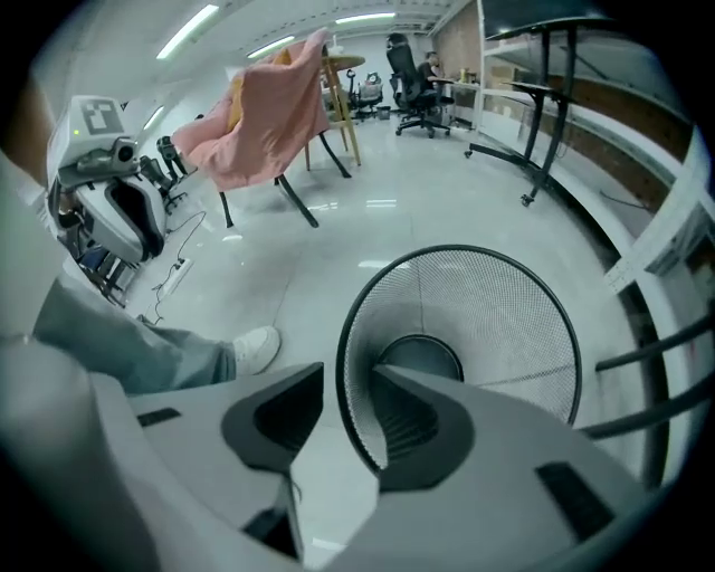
1. distance from camera to the spot at (307, 297) in centimetres? Digits only.
49.8
2. distance from camera to the spot at (422, 236) in centimetres? Digits only.
55.5
3. distance from camera to the spot at (458, 191) in centimetres? Digits only.
68.8
4. distance from camera to the spot at (365, 159) in centimetres? Digits only.
109.3
